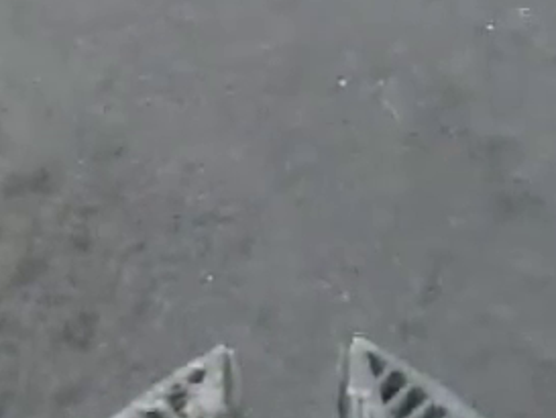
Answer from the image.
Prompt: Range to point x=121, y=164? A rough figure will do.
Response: 9 in

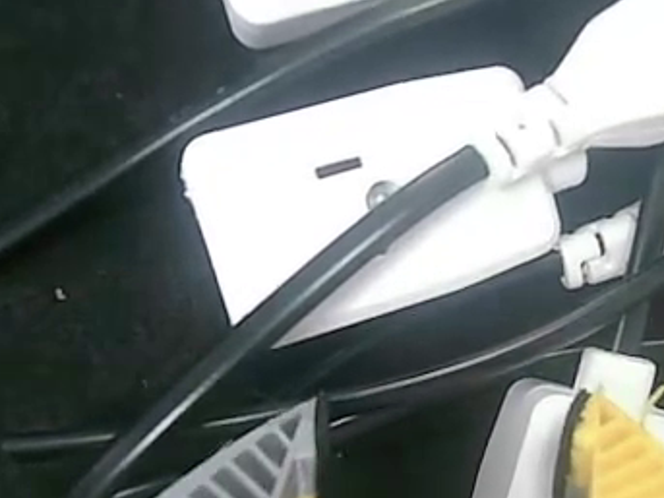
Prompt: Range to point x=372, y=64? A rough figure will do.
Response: 5 in

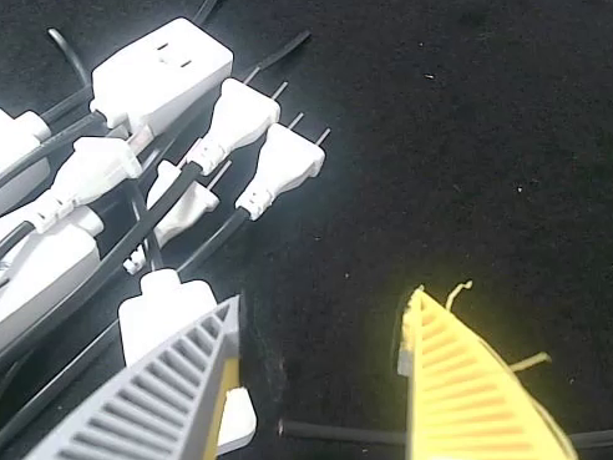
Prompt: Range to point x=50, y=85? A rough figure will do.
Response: 9 in

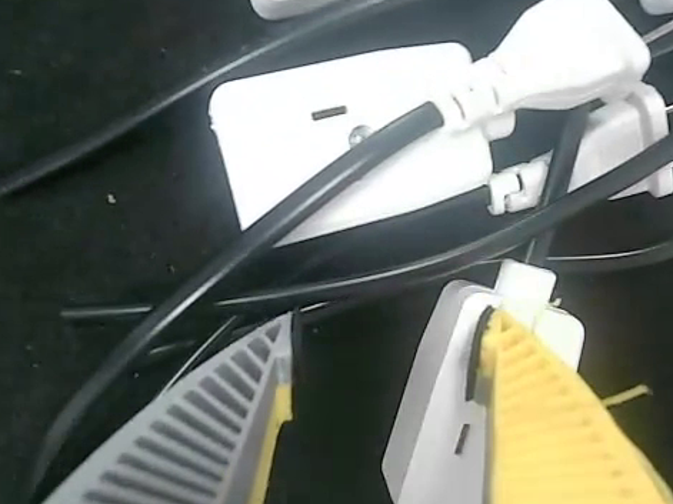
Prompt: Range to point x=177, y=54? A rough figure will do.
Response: 5 in

